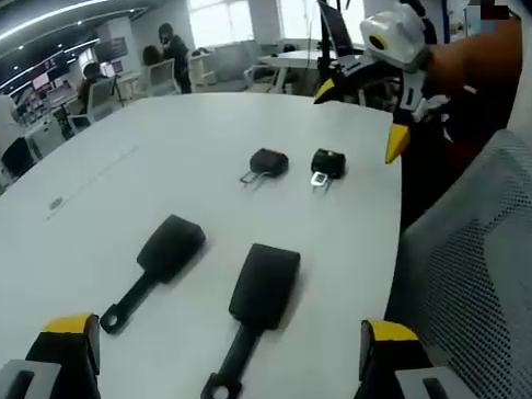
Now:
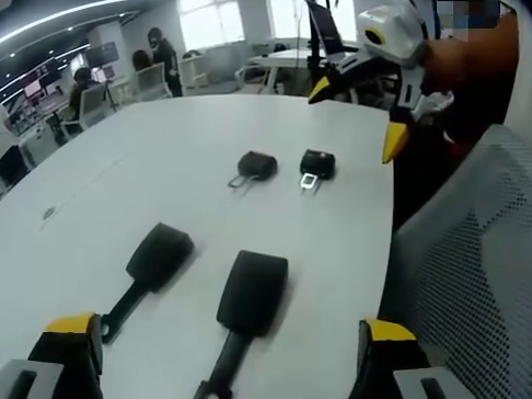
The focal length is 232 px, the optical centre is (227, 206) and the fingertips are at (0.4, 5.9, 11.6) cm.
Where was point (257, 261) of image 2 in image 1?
[270, 255]
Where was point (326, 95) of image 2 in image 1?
[333, 96]
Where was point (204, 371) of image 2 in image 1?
[213, 363]
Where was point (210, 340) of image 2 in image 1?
[221, 331]
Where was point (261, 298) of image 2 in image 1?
[272, 291]
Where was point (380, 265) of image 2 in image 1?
[387, 264]
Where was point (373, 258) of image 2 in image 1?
[381, 256]
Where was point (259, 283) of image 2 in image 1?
[271, 277]
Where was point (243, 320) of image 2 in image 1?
[254, 313]
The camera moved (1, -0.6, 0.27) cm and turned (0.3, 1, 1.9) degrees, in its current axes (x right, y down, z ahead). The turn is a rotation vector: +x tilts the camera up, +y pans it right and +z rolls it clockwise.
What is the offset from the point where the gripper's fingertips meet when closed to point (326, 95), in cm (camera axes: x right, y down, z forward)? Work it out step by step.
Match in image 1: (333, 96)
Lens distortion: too large to triangulate
Depth by eye ≈ 24.7 cm
Right of the camera ≈ 12.3 cm
Down from the camera ≈ -13.8 cm
Offset = (right, down, depth) - fingertips = (12.3, -13.8, 24.7) - (0.4, 5.9, 11.6) = (11.9, -19.7, 13.1) cm
Would the fingertips close on that exact spot? no
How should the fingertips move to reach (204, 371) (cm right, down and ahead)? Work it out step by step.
Match in image 1: (213, 363)
Lens distortion: too large to triangulate
Depth by eye ≈ 16.6 cm
Right of the camera ≈ -2.1 cm
Down from the camera ≈ 14.4 cm
Offset = (right, down, depth) - fingertips = (-2.1, 14.4, 16.6) - (0.4, 5.9, 11.6) = (-2.5, 8.5, 5.0) cm
Would the fingertips close on that exact spot? no
